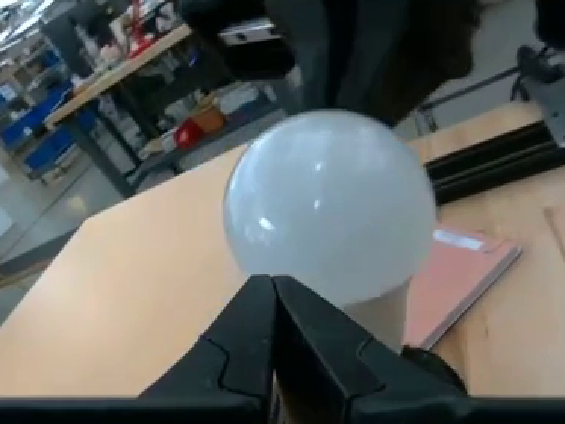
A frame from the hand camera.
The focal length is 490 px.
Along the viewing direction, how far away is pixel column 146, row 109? Roughly 3.083 metres
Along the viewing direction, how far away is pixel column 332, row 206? Roughly 0.123 metres
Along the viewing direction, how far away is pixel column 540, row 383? Roughly 0.365 metres
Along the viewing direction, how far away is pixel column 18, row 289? Roughly 3.159 metres
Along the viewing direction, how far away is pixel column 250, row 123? Roughly 2.560 metres
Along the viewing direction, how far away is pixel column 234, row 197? Roughly 0.134 metres
